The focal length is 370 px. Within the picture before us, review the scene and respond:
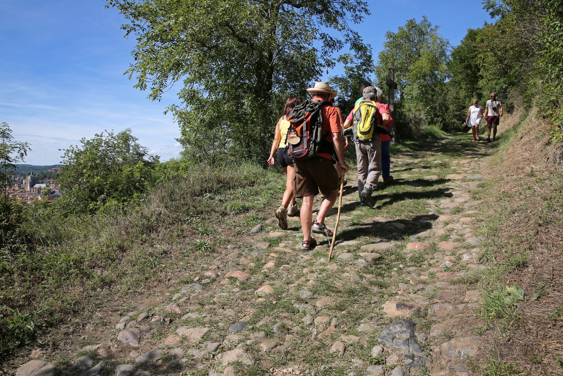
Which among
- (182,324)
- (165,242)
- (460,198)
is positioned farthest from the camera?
(460,198)

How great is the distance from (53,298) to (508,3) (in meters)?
13.6

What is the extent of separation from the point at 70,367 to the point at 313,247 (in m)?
3.08

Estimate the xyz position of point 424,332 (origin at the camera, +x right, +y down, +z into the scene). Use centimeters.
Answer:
(113, 114, 292)

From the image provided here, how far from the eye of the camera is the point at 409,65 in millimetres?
43070

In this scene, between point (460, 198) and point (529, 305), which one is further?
point (460, 198)

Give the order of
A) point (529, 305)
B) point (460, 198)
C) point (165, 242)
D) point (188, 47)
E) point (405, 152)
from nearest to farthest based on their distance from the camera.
point (529, 305) < point (165, 242) < point (460, 198) < point (188, 47) < point (405, 152)

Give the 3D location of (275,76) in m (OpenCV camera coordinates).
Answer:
(-0.17, -3.35, 11.14)

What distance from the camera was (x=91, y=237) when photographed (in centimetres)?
542

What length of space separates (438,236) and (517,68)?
968 centimetres

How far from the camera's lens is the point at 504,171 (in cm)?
698

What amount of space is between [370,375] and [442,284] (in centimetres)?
149

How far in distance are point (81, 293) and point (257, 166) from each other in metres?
6.19

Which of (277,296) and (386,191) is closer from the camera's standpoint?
(277,296)

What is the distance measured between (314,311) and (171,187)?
182 inches

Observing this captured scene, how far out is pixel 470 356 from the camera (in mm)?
2489

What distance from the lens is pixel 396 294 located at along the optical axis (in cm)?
362

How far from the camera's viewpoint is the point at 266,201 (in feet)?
24.2

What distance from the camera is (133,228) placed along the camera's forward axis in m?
5.63

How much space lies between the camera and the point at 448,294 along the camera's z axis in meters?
3.37

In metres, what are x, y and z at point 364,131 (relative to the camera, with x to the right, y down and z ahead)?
(1.42, -0.97, 6.30)

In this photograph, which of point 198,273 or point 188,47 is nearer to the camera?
point 198,273

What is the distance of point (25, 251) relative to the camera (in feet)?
16.1
